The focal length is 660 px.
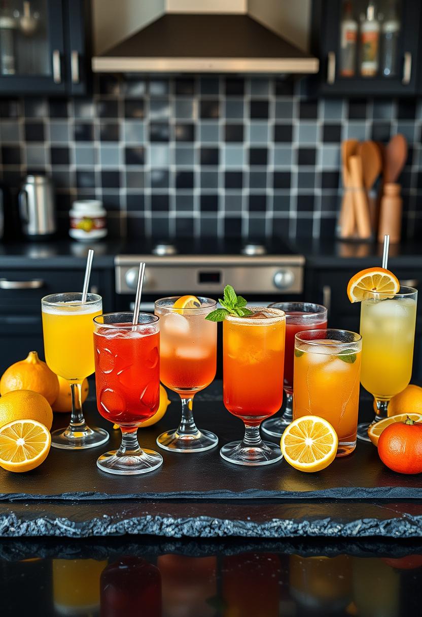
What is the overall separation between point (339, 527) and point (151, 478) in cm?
30

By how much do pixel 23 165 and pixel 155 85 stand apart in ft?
2.58

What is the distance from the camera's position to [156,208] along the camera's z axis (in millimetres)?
3439

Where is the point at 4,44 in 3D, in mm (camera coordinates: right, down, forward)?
(-908, -1159, 2916)

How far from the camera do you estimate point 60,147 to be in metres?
3.38

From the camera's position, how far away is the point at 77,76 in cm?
292

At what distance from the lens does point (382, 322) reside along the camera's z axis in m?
1.19

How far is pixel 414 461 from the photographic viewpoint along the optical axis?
103cm

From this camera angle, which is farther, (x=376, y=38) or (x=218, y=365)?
(x=376, y=38)

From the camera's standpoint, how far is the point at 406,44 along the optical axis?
294 centimetres

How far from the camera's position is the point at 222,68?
2.77m

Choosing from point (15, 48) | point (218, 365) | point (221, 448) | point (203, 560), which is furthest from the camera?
point (15, 48)

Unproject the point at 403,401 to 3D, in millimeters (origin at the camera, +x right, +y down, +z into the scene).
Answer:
(355, 171, 1222)

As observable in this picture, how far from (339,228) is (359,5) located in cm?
103

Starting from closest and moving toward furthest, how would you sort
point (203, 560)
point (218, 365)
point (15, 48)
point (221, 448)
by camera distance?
point (203, 560) → point (221, 448) → point (218, 365) → point (15, 48)

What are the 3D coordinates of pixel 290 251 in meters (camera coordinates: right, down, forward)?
(0.35, -0.25, 2.93)

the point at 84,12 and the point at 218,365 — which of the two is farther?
the point at 84,12

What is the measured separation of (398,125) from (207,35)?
113cm

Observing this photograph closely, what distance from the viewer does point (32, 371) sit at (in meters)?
1.25

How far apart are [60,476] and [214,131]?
2.61 metres

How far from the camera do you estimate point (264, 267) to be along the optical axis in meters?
2.83

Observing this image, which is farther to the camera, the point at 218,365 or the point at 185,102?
the point at 185,102

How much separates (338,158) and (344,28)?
2.16 feet
